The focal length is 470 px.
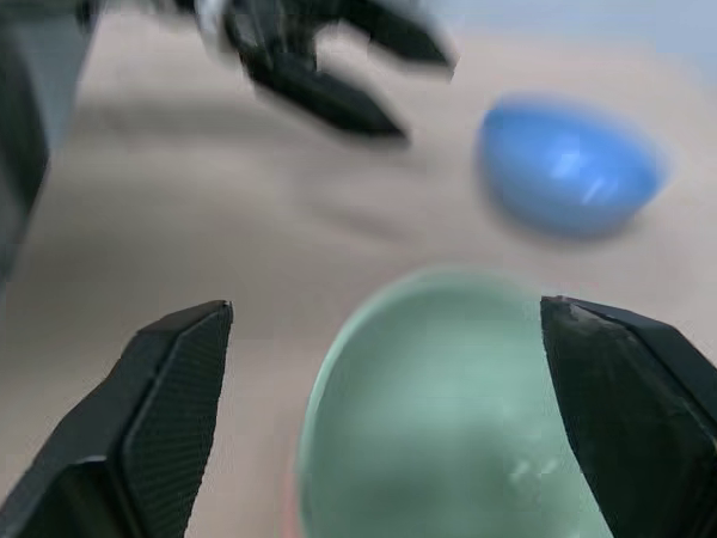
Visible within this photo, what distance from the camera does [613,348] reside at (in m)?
0.075

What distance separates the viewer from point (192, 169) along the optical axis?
303 mm

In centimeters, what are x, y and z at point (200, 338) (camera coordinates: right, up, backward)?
(-2.7, -1.2, -8.1)

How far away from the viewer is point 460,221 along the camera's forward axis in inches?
12.35

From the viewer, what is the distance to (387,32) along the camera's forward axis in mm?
258

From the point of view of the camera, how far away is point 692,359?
0.221ft

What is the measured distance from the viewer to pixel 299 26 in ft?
0.733

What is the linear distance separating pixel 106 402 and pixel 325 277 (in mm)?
195

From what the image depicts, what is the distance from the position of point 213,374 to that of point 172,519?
26 millimetres

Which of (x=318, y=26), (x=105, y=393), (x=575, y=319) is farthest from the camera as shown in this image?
(x=318, y=26)

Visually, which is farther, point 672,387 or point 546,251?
point 546,251

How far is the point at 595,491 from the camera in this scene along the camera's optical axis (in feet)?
0.263

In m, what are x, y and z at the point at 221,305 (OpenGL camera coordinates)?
(-0.028, -0.007, -0.095)

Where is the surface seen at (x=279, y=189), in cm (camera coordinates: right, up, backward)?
(-5.1, 5.1, -30.2)

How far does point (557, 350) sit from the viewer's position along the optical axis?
0.313 feet

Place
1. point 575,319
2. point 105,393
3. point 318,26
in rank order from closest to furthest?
point 105,393 → point 575,319 → point 318,26

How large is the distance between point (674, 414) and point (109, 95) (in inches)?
15.46

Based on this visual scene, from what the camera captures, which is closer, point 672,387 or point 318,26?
point 672,387

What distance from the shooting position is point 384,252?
279 mm

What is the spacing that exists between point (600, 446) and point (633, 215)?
12.74 inches

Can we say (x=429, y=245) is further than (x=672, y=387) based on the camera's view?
Yes

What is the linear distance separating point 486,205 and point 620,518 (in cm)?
27.3

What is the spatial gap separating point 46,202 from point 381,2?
224mm
